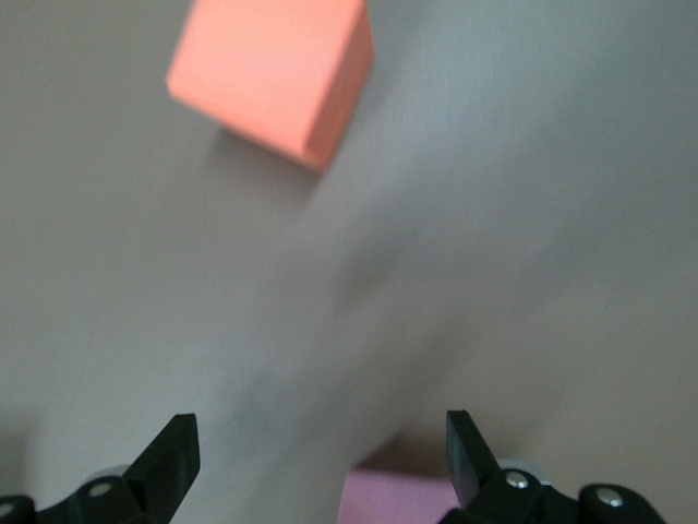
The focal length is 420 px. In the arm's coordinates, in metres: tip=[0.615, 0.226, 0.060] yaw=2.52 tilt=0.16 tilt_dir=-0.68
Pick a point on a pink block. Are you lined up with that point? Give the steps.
Pink block: at (376, 497)
Where the gripper would land: (348, 362)
Offset right in the picture ≈ 0.017 m
Offset up in the picture ≈ -0.068 m
Picture right, in the arm's axes = (cos(yaw), sin(yaw)) = (cos(2.52), sin(2.52)) = (-0.813, 0.582)
Picture up, in the arm's axes = (-sin(yaw), cos(yaw)) = (-0.582, -0.813)
Move = offset right × picture right + offset up × picture up = 0.017 × (-0.813, 0.582) + (-0.068) × (-0.582, -0.813) = (0.026, 0.065) m
Target = tip + move = (0.615, 0.226) + (0.026, 0.065) = (0.641, 0.291) m
Distance to move = √(0.026² + 0.065²) = 0.070 m
Lined up (within 0.02 m)? 0.070 ≥ 0.02, so no
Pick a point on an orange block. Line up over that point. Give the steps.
Orange block: at (277, 70)
Where the gripper would land: (348, 362)
Offset right in the picture ≈ -0.017 m
Offset up in the picture ≈ 0.133 m
Picture right, in the arm's axes = (cos(yaw), sin(yaw)) = (cos(2.52), sin(2.52)) = (-0.813, 0.582)
Picture up, in the arm's axes = (-sin(yaw), cos(yaw)) = (-0.582, -0.813)
Move = offset right × picture right + offset up × picture up = -0.017 × (-0.813, 0.582) + 0.133 × (-0.582, -0.813) = (-0.064, -0.118) m
Target = tip + move = (0.615, 0.226) + (-0.064, -0.118) = (0.551, 0.108) m
Distance to move = √((-0.064)² + (-0.118)²) = 0.134 m
Lined up before the move (within 0.02 m)? 0.134 ≥ 0.02, so no
